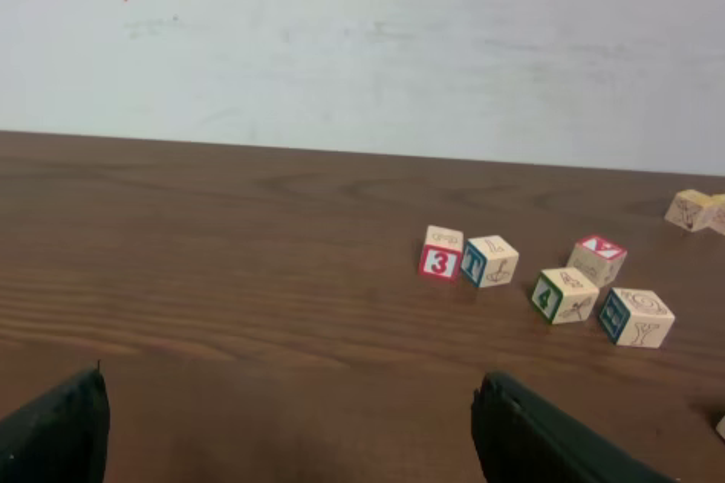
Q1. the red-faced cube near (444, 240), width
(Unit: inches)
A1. 1.2

